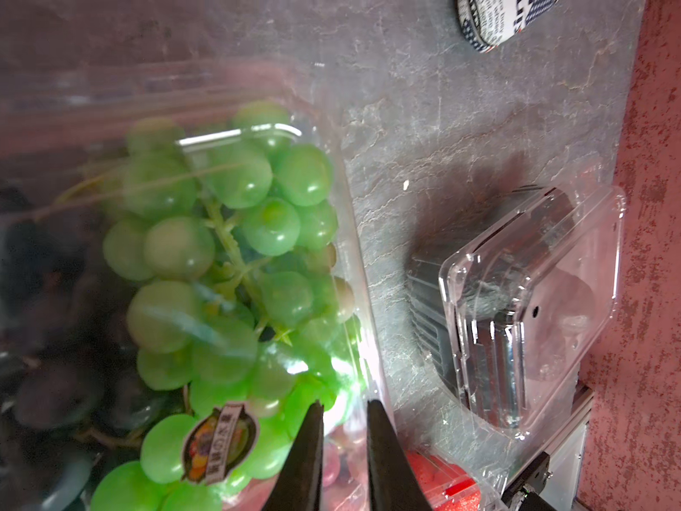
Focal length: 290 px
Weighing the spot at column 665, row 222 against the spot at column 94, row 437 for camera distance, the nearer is the spot at column 94, row 437.
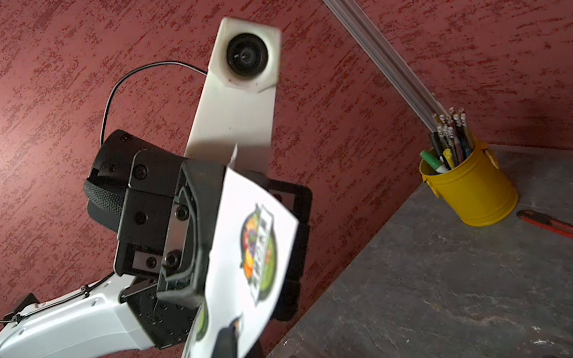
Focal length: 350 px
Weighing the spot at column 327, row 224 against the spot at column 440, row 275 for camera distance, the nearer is the spot at column 440, row 275.
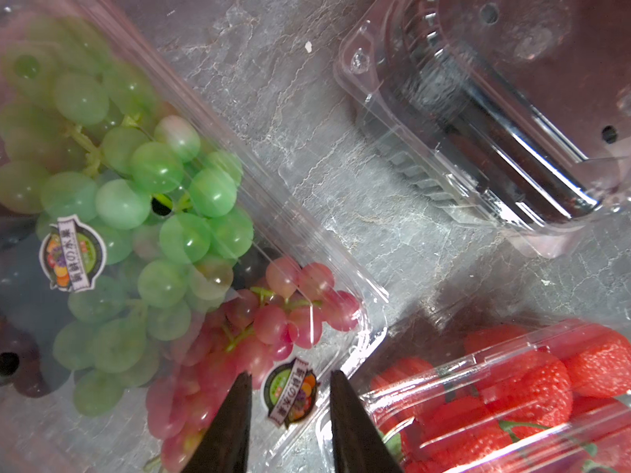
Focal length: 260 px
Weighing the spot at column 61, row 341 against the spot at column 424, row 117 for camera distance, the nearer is the spot at column 61, row 341.
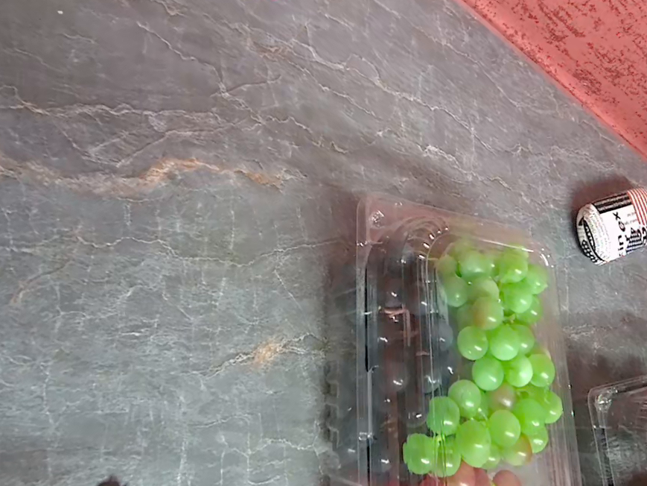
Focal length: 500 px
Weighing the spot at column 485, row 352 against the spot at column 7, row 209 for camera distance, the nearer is the spot at column 7, row 209.
